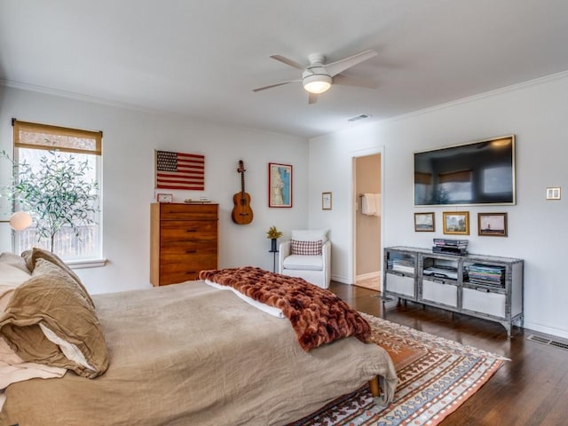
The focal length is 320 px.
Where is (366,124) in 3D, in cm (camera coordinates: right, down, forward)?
(129, -139, 505)

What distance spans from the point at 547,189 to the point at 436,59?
1.77 meters

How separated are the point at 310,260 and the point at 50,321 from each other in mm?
3911

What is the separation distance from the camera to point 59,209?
138 inches

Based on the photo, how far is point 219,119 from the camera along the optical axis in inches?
187

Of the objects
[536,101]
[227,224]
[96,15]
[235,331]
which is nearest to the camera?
[235,331]

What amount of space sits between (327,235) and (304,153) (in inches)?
63.2

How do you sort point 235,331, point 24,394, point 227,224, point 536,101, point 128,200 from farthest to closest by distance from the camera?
point 227,224 → point 128,200 → point 536,101 → point 235,331 → point 24,394

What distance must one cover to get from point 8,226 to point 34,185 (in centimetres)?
52

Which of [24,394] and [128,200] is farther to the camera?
[128,200]

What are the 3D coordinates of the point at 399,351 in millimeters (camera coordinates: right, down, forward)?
(998, 1197, 2760)

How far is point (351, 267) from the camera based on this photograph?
5379mm

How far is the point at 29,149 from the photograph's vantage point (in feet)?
11.7

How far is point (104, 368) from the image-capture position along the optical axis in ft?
4.23

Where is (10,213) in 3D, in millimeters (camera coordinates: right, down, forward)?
(-2946, 5, 3445)

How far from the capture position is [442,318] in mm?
3660

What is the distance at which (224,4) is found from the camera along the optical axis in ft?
6.94

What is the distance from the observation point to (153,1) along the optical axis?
2.08 metres

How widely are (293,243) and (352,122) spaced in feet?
7.07

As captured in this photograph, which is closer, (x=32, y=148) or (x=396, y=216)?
(x=32, y=148)

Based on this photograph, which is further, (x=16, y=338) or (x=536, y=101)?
(x=536, y=101)

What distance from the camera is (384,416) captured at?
6.29 feet

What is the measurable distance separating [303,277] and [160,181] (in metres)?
2.49
